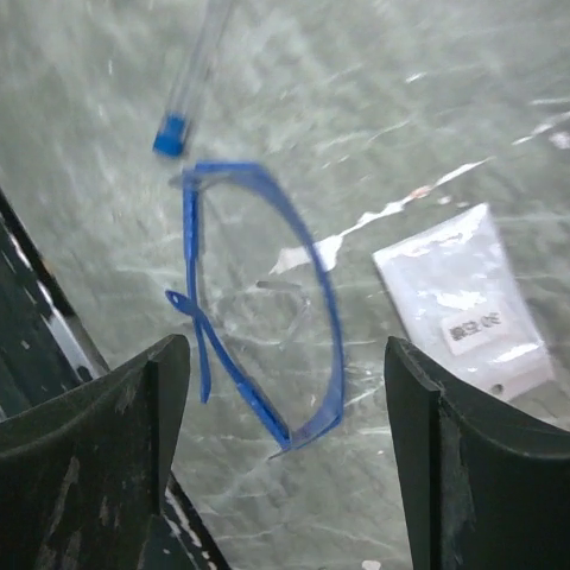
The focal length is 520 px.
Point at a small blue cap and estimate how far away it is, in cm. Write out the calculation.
Location: (169, 141)
Endpoints: (165, 154), (178, 116)
Size in the image = √((178 − 165)² + (154 − 116)²) = 40 px
Actual size ≈ 2.0 cm
Distance from the camera = focal length × actual size / size in the image = 520 × 2.0 / 40 = 26.0 cm
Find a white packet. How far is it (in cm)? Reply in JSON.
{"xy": [445, 267], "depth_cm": 25.1}
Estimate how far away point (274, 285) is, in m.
0.261
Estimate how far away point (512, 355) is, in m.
0.255
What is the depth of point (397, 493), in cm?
27.7
